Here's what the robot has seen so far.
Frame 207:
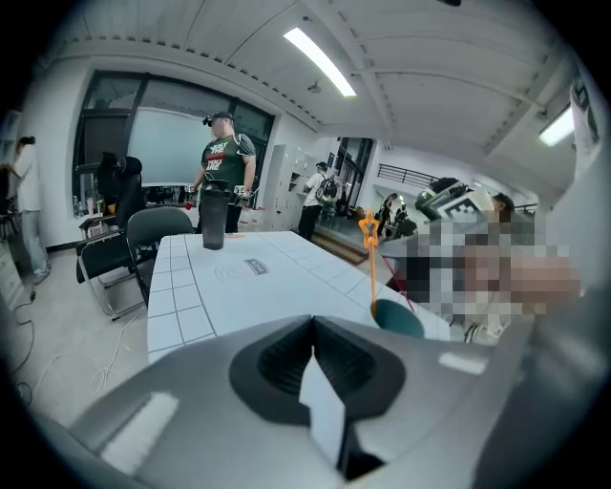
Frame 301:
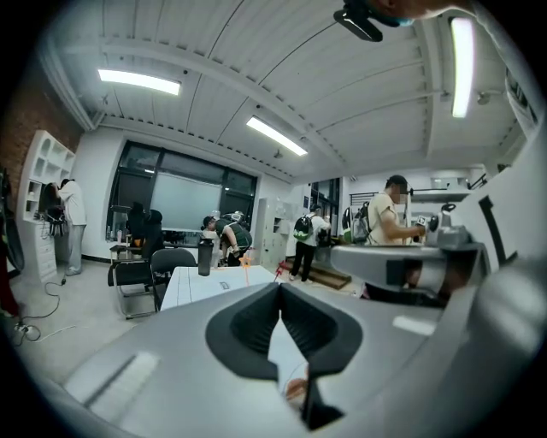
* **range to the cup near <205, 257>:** 65 centimetres
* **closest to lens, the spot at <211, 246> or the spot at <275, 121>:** the spot at <211, 246>
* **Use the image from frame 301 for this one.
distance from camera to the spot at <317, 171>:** 363 centimetres
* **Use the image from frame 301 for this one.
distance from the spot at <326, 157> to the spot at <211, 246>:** 319 centimetres
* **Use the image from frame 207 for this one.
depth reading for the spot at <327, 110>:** 242 centimetres
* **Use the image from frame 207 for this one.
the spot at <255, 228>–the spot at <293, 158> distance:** 165 centimetres
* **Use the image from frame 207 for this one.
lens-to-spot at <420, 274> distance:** 21 centimetres
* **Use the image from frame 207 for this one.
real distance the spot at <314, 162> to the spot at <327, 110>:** 122 centimetres
